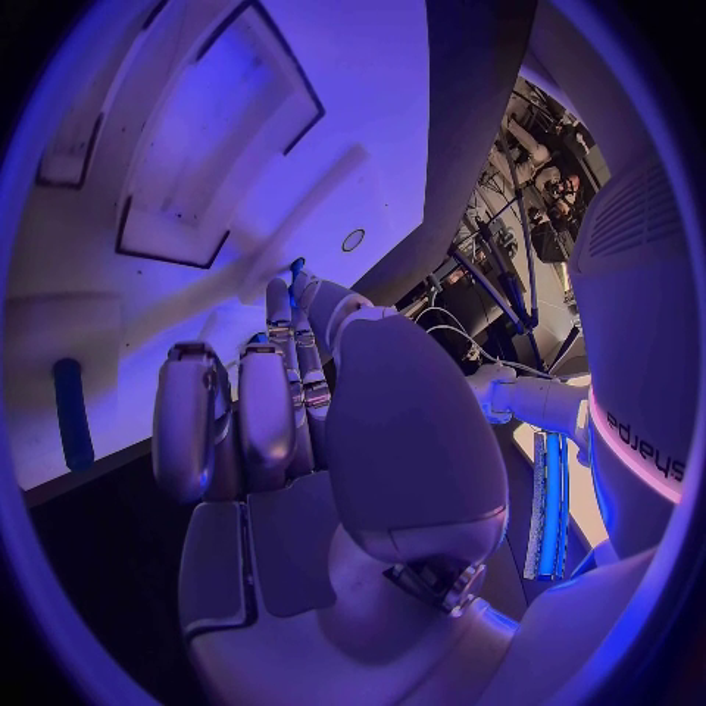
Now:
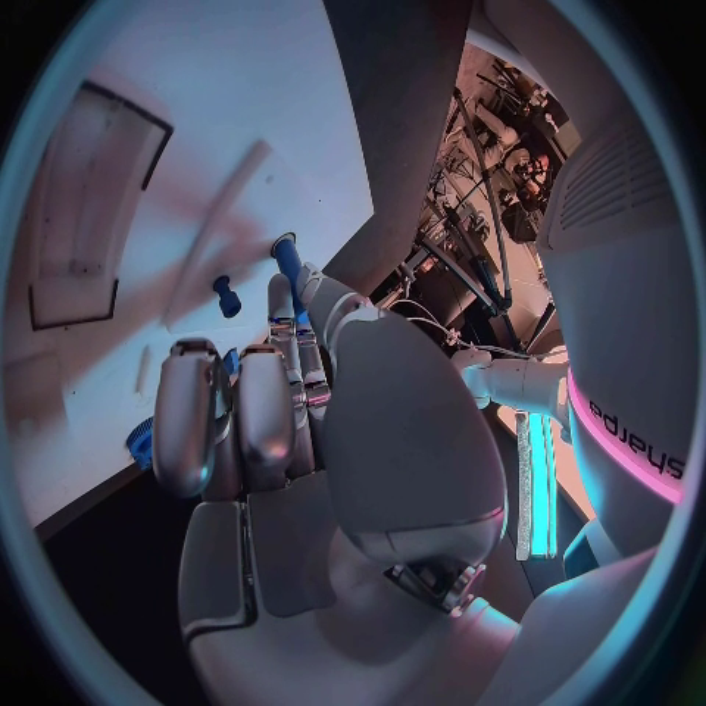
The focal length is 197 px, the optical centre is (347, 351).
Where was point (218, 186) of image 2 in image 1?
[322, 174]
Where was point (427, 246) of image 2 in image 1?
[458, 257]
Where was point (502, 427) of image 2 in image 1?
[517, 450]
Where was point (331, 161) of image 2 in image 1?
[403, 172]
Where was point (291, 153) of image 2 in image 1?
[379, 161]
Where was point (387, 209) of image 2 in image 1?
[432, 220]
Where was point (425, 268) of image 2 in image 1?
[452, 280]
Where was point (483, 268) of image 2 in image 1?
[512, 285]
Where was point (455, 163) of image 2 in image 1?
[485, 177]
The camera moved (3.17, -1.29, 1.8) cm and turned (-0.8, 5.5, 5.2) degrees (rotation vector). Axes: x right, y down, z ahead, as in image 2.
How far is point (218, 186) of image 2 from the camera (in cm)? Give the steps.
Same point in image 1: (322, 174)
Lens distortion: too large to triangulate
Depth by eye ≈ 6.8 cm
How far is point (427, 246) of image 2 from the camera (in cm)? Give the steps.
Same point in image 1: (458, 257)
Lens distortion: too large to triangulate
Depth by eye ≈ 56.7 cm
